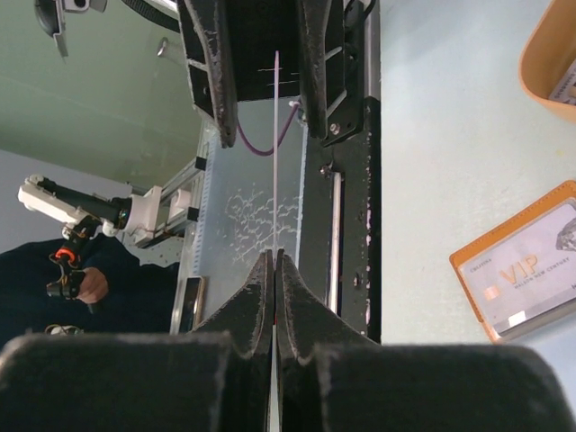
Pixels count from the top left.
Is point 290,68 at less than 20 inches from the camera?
Yes

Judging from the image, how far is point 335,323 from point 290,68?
Approx. 6.3 inches

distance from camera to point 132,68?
Approx. 58.7 inches

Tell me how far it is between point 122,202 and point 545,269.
Approx. 40.2 inches

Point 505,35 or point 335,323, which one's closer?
Point 335,323

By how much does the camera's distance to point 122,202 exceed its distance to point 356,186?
Approx. 24.2 inches

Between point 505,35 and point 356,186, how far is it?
Approx. 7.8 inches

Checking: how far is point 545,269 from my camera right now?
Approx. 10.2 inches

